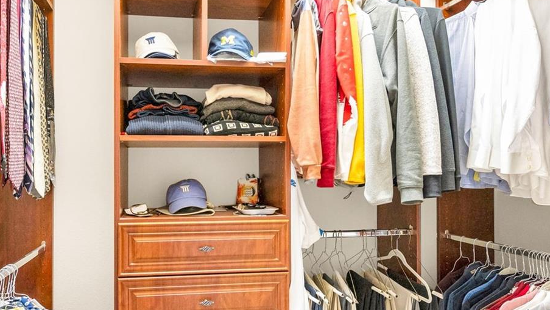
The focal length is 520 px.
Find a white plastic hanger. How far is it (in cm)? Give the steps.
Pixel: (406, 271)
Edges: (388, 252), (430, 301)
Apparent size = √((430 − 388)² + (301 − 252)²) = 65 px
Real size ≈ 28.1 cm
Depth = focal length × real size ÷ apparent size = 520 × 28.1 ÷ 65 = 224.8 cm
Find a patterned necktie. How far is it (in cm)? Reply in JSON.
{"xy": [16, 93], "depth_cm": 161.0}
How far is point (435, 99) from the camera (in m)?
1.85
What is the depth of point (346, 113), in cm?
186.1
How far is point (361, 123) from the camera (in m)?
1.85
